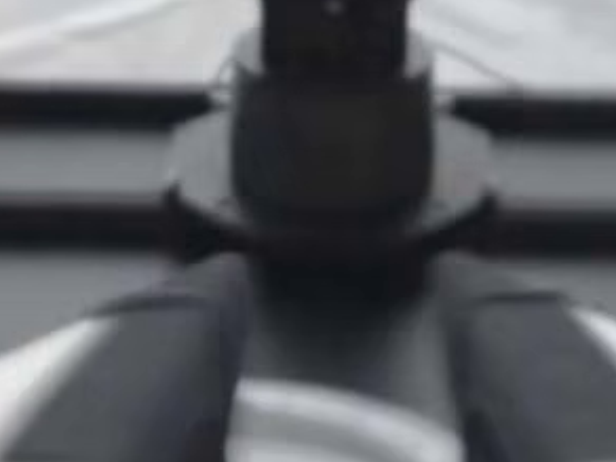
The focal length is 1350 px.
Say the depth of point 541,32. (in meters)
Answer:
1.039 meters
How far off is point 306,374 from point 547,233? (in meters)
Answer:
0.195 meters
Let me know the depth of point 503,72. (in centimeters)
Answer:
99.4 centimeters
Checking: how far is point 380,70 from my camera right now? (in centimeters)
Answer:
69.4 centimeters
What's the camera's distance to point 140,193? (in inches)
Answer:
31.0 inches
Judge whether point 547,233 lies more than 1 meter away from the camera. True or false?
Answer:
false
